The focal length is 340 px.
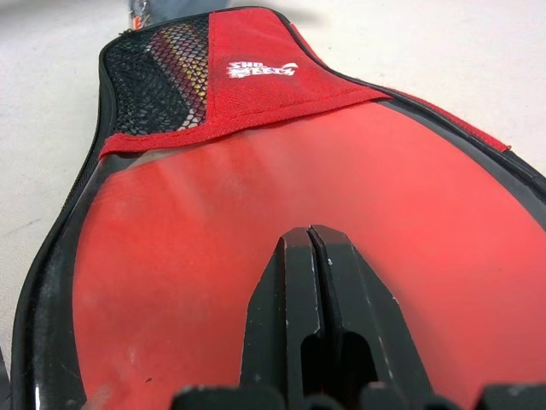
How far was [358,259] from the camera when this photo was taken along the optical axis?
7.4cm

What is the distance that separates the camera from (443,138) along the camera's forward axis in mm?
123

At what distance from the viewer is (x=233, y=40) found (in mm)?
160

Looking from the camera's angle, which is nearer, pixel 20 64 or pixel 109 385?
pixel 109 385

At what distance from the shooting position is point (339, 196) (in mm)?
115

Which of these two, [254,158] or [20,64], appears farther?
[20,64]

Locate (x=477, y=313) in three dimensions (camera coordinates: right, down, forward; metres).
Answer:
(0.056, 0.029, 0.091)

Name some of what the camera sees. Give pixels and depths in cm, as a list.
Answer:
- table tennis paddle (281,205): 11.4 cm

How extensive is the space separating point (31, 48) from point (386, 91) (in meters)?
0.245

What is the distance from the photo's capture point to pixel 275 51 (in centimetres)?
15.5

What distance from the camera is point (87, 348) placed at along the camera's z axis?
9.0 centimetres

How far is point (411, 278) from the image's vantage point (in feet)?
0.308

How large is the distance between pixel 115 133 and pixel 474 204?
12.7 cm

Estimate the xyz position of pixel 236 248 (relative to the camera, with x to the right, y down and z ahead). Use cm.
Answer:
(-1.0, 1.3, 10.6)

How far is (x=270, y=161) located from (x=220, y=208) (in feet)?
0.085

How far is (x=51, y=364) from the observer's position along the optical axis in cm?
8.7

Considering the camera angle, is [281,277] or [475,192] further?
[475,192]

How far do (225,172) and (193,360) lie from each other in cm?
6.5
